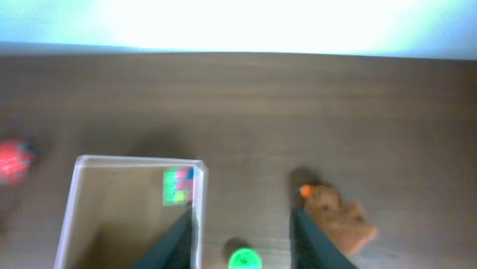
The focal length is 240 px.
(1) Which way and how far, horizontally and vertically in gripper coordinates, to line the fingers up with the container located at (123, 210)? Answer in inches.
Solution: 8.4 inches to the left and 9.7 inches down
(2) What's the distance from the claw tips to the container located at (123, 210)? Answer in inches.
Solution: 16.8 inches
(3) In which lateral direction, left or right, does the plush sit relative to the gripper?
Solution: Right
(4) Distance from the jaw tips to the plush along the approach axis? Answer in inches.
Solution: 8.8 inches
